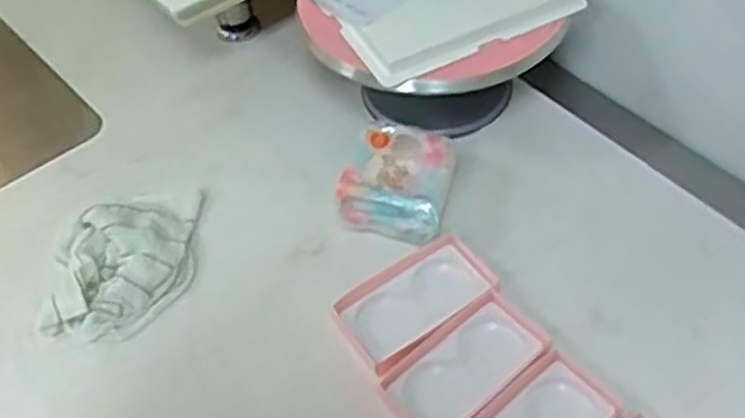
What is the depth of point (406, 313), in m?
0.78
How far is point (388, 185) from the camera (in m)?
0.83
